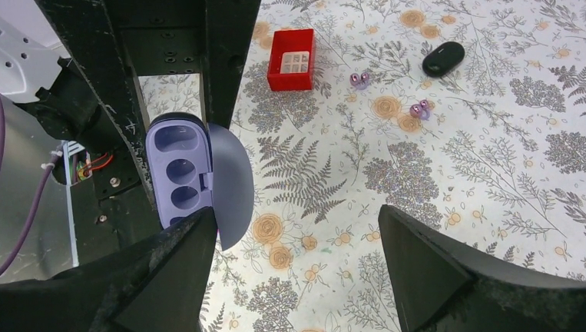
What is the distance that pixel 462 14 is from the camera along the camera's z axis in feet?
1.734

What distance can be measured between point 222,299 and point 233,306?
16mm

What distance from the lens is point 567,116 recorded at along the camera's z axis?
419 millimetres

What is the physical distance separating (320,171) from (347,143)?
0.183 ft

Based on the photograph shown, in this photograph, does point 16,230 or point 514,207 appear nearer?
point 514,207

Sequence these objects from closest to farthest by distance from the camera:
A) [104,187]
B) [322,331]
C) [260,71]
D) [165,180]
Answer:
[165,180], [322,331], [104,187], [260,71]

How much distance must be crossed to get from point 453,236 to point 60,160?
59.0 cm

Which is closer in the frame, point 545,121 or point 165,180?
point 165,180

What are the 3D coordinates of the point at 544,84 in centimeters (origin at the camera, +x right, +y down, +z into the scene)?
(34.4, -11.2, 44.5)

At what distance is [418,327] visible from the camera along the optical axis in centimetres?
10.0

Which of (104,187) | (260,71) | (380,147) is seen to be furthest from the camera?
(260,71)

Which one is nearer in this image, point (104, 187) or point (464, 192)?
point (464, 192)

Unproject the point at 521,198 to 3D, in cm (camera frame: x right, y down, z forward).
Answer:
(27.0, 3.9, 38.3)

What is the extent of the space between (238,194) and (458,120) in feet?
1.283

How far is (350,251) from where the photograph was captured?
0.391 metres

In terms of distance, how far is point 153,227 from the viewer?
0.451 metres

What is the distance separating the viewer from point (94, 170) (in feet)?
1.659

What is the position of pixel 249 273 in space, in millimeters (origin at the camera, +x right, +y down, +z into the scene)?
(-53, 130, 401)

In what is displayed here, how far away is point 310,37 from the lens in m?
0.529

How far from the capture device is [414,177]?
0.418 metres

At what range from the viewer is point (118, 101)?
0.146 m

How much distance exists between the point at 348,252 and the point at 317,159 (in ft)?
0.435

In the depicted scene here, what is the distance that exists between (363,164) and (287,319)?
0.212 metres
